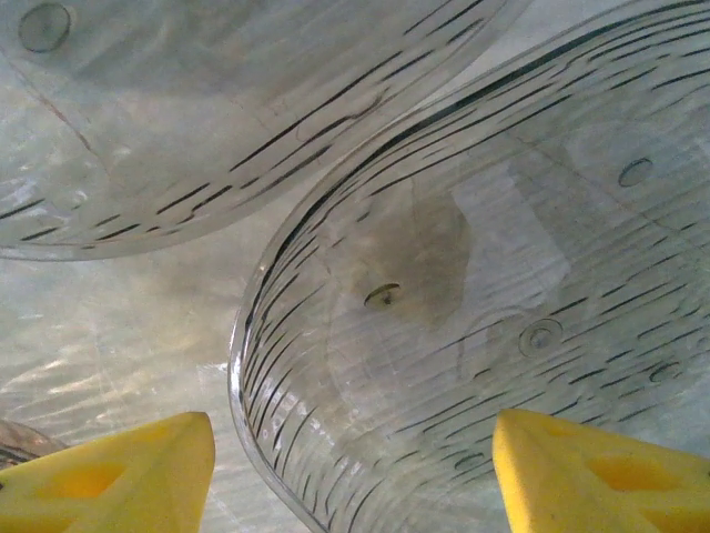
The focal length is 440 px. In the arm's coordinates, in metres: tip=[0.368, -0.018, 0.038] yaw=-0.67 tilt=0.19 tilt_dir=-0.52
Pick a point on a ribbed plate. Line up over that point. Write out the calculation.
Ribbed plate: at (477, 279)
Where the gripper would land: (336, 375)
Gap right in the image ≈ 0.034 m
Gap up in the image ≈ 0.025 m
Image right, in the arm's axes = (cos(yaw), sin(yaw)) = (cos(-0.67), sin(-0.67)) = (0.784, -0.621)
Image up, in the arm's axes = (-sin(yaw), cos(yaw)) = (0.621, 0.784)
Move = gap right * image right + gap up * image up = 0.034 * (0.784, -0.621) + 0.025 * (0.621, 0.784) = (0.042, -0.002) m
New position = tip + move = (0.368, -0.018) + (0.042, -0.002) = (0.410, -0.020) m
Distance to move = sqrt(0.042^2 + (-0.002)^2) = 0.042 m
Lined up to begin with (within 0.02 m)? 0.042 >= 0.02, so no
